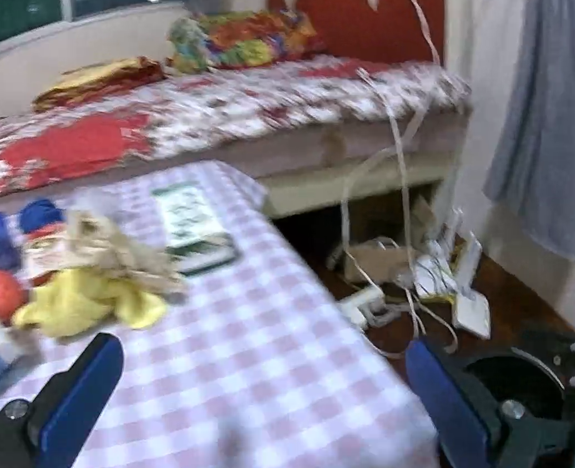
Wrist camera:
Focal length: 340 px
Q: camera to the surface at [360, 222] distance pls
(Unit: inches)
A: 42.5
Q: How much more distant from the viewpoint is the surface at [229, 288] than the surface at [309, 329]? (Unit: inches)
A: 1.7
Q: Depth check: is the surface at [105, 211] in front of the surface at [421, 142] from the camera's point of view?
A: Yes
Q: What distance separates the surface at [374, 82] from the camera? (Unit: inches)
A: 28.4
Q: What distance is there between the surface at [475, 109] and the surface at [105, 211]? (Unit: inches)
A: 36.8
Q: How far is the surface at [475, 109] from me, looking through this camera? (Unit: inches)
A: 32.1
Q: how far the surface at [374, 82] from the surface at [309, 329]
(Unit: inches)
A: 26.2
